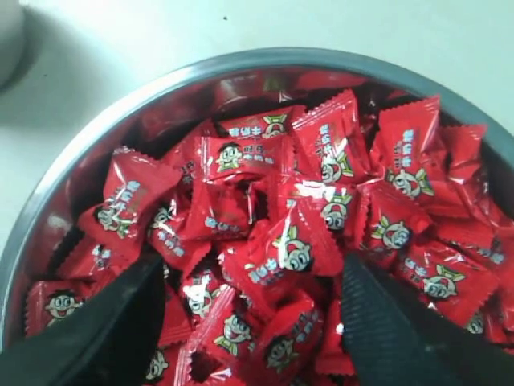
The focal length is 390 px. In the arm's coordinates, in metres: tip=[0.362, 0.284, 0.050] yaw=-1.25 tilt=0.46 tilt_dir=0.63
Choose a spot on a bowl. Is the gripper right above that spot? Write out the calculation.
Bowl: pixel (218, 86)
Going straight down, the gripper lands at: (261, 271)
Error right in the image ≈ -0.022 m
Error up in the image ≈ 0.073 m
Image right, in the arm's axes = (cos(yaw), sin(yaw)) = (cos(-1.25), sin(-1.25)) = (0.315, -0.949)
Image up, in the arm's axes = (-sin(yaw), cos(yaw)) = (0.949, 0.315)
Move = error right × image right + error up × image up = -0.022 × (0.315, -0.949) + 0.073 × (0.949, 0.315) = (0.062, 0.044) m
Goal = tip + move = (0.362, 0.284) + (0.062, 0.044) = (0.424, 0.328) m
Length of the move = √(0.062² + 0.044²) = 0.076 m
Lined up (within 0.02 m)? 0.076 ≥ 0.02, so no
